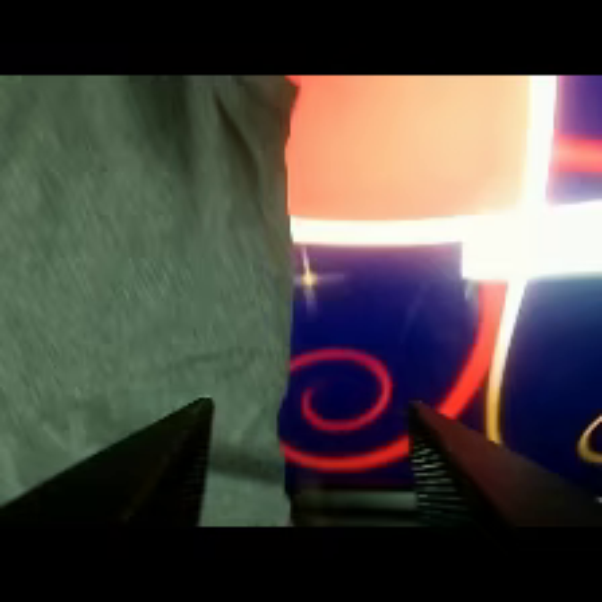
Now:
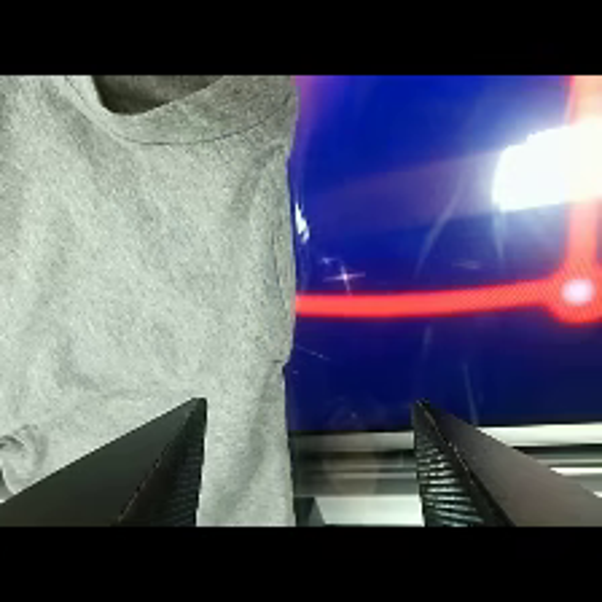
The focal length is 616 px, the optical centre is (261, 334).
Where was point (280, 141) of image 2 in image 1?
moved
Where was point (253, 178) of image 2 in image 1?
moved
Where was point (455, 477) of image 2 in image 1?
on the gripper
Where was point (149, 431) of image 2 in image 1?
on the gripper
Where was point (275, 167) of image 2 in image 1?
moved
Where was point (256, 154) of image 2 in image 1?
moved
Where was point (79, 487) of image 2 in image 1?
on the gripper
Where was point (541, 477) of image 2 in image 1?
on the gripper
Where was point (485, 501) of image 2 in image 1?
on the gripper
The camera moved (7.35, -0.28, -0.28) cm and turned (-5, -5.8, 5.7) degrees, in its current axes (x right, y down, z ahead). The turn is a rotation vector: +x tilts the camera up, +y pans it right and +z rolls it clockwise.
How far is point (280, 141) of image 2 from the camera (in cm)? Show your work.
In image 1: it moved, so can't triangulate
Estimated depth: about 25.3 cm
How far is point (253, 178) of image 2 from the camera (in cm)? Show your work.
In image 1: it moved, so can't triangulate
Estimated depth: about 26.3 cm
